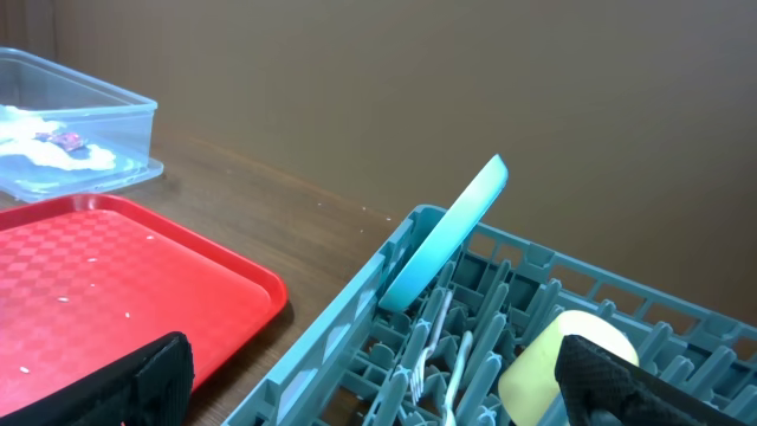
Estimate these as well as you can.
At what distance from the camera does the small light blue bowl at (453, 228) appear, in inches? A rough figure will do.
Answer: Approximately 12 inches.
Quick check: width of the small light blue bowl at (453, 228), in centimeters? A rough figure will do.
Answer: Somewhere near 2 centimeters.
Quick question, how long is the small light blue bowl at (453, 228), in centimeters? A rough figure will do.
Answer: close to 16 centimeters
